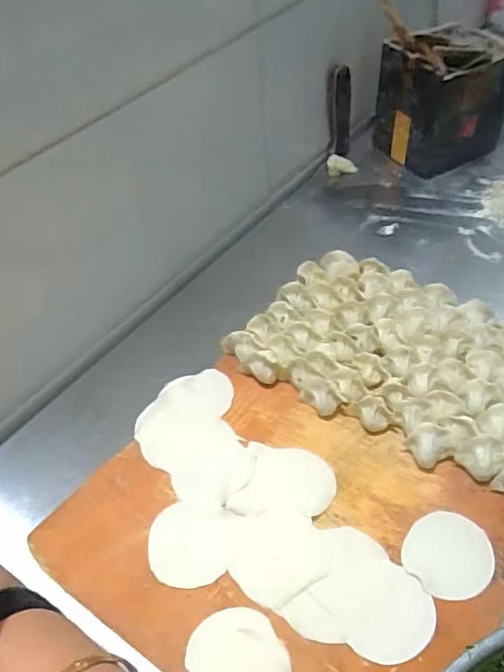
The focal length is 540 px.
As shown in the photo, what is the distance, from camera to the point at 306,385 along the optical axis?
535mm

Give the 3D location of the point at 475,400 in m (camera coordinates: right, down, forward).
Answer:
(0.214, 0.062, 0.497)

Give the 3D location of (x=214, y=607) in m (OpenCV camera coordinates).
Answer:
(-0.031, 0.217, 0.411)

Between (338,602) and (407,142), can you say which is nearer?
(338,602)

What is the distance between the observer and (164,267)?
0.685m

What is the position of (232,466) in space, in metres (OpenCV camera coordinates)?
(-0.018, 0.122, 0.495)

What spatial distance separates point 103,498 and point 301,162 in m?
0.546

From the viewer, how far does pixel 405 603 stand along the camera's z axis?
15.34 inches

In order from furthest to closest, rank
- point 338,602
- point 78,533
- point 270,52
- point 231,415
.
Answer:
point 270,52 → point 231,415 → point 78,533 → point 338,602

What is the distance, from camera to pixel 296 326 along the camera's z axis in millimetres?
579

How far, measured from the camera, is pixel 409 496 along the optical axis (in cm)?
46.1

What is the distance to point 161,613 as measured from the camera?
411 mm

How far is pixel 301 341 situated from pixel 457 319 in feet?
0.546

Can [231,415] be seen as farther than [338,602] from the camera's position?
Yes

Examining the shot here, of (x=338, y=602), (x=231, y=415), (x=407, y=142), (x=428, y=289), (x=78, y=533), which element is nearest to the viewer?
(x=338, y=602)

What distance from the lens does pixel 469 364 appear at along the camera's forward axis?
0.527m

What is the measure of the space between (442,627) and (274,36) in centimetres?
63.5

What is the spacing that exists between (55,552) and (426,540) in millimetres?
314

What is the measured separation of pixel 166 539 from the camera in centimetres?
45.5

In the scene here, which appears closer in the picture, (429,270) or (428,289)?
(428,289)

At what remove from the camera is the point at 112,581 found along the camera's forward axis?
431 millimetres

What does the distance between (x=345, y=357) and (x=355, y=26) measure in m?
0.453

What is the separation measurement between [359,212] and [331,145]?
117 millimetres
